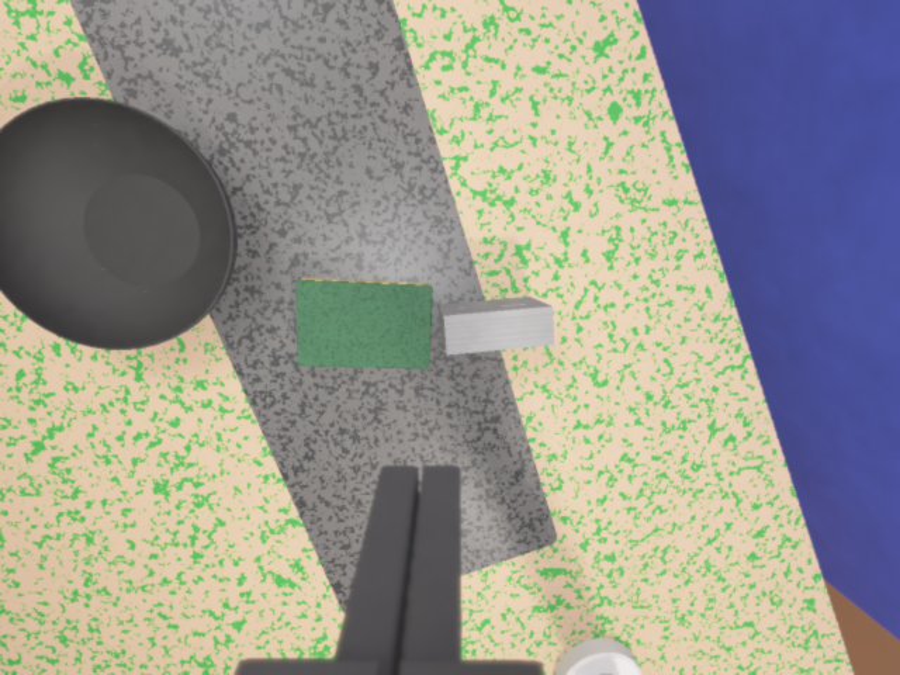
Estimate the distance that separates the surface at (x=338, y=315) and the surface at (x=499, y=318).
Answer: About 5 inches.
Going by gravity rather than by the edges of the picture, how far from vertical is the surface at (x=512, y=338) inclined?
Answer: About 90 degrees.
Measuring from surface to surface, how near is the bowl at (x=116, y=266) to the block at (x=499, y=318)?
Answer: About 6 inches.
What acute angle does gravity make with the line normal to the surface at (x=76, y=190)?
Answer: About 25 degrees.
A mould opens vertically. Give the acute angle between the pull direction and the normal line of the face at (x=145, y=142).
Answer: About 36 degrees.
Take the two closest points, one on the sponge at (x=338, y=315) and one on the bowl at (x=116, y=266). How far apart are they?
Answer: About 2 inches.
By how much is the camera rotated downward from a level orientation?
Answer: About 77 degrees.
